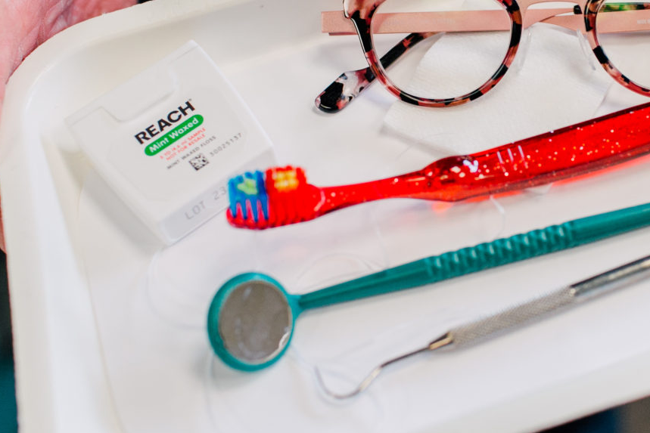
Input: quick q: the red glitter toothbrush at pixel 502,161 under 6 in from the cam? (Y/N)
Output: N
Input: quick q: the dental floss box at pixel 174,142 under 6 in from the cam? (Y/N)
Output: N
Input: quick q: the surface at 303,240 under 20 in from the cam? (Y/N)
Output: Y
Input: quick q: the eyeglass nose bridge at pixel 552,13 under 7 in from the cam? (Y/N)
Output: N
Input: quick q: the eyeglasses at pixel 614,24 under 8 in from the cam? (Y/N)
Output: N
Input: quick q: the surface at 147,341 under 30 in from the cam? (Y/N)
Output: Y
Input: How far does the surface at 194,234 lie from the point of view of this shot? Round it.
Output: 12 in
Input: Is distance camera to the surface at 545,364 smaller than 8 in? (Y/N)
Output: N
